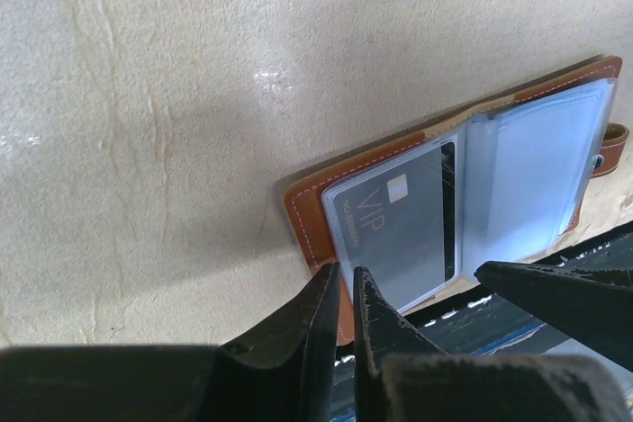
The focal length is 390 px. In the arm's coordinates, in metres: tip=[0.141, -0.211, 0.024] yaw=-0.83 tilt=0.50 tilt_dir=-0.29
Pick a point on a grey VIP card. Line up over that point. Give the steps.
Grey VIP card: pixel (388, 208)
Where the gripper would land: (337, 258)
Error right in the image ≈ 0.023 m
Error up in the image ≈ 0.018 m
Image right, in the arm's axes = (cos(yaw), sin(yaw)) = (cos(-0.83), sin(-0.83)) = (0.675, -0.738)
Image up, in the arm's axes = (-sin(yaw), cos(yaw)) = (0.738, 0.675)
Move = error right × image right + error up × image up = 0.023 × (0.675, -0.738) + 0.018 × (0.738, 0.675) = (0.029, -0.005) m
Goal = tip + move = (0.141, -0.211) + (0.029, -0.005) = (0.170, -0.216) m
Length of the move = √(0.029² + (-0.005)²) = 0.029 m
Lined up already (within 0.02 m)? 0.029 ≥ 0.02, so no
